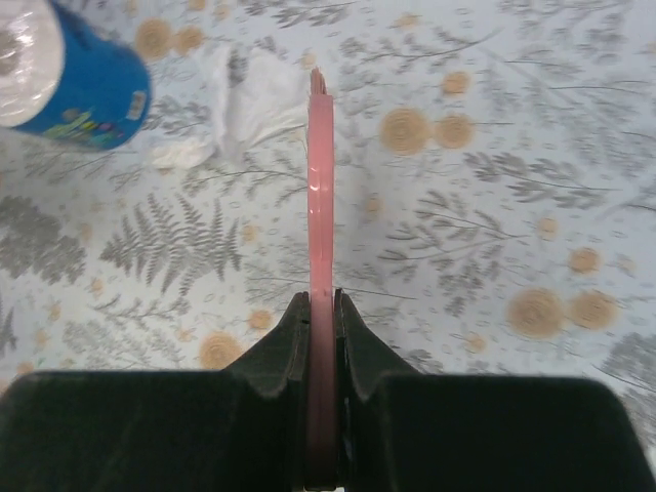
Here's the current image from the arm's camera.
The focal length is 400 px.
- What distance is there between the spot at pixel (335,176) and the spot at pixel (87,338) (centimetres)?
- 30.9 cm
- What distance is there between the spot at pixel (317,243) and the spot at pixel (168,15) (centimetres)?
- 35.8 cm
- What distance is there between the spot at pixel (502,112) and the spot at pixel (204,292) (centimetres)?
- 30.5 cm
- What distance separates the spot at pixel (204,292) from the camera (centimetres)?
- 38.5 cm
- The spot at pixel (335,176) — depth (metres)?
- 0.352 m
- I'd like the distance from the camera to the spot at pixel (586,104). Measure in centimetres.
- 30.5 cm
